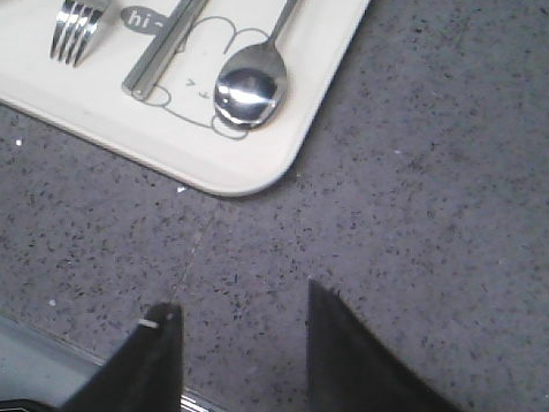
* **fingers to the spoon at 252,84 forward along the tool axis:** 197 mm
